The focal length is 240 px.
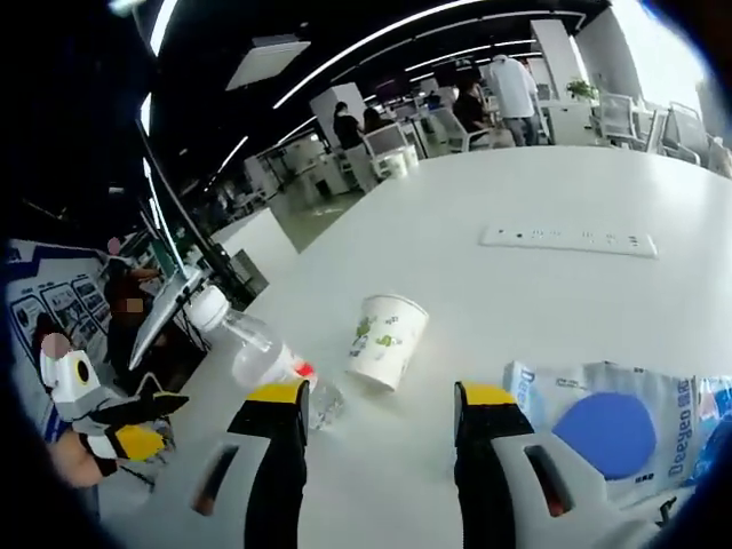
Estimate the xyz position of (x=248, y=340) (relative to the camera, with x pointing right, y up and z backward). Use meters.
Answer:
(-0.092, -0.045, -0.151)

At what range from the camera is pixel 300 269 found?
53.9 cm

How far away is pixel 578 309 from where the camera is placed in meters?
0.190

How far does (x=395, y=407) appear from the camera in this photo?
207 millimetres

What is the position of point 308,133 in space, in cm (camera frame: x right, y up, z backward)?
(-157.6, 325.8, -457.7)

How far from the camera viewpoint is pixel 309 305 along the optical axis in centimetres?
40.4

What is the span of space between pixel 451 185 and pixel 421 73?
4.617m

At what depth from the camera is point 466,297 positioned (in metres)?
0.278

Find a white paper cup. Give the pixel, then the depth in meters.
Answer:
(388, 340), 0.208 meters

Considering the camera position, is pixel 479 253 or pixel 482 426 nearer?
pixel 482 426

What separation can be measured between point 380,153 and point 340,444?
2683 millimetres

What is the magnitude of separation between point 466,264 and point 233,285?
0.571 metres

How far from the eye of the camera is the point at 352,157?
296.9 cm

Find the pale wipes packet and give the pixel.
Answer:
(613, 432)

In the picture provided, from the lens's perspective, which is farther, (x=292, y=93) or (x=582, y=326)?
(x=292, y=93)

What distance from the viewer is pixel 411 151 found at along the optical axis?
2.660 feet

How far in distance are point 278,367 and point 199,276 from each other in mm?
363

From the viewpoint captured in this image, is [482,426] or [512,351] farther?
[512,351]

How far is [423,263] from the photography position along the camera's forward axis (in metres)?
0.365
